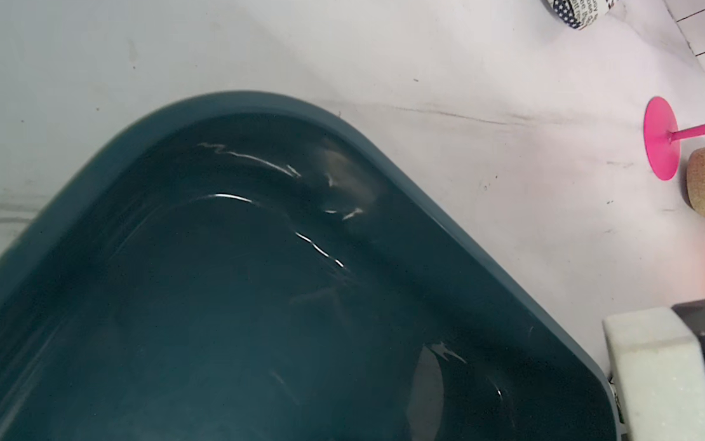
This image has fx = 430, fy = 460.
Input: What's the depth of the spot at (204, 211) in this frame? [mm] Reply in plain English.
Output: Roughly 166 mm from the viewpoint.
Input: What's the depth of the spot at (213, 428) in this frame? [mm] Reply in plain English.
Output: Roughly 162 mm from the viewpoint.
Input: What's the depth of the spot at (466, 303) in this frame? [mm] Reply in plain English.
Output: Roughly 176 mm from the viewpoint.
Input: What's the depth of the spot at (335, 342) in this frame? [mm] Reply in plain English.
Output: Roughly 187 mm from the viewpoint.
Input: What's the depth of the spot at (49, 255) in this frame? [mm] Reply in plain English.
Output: Roughly 97 mm from the viewpoint.
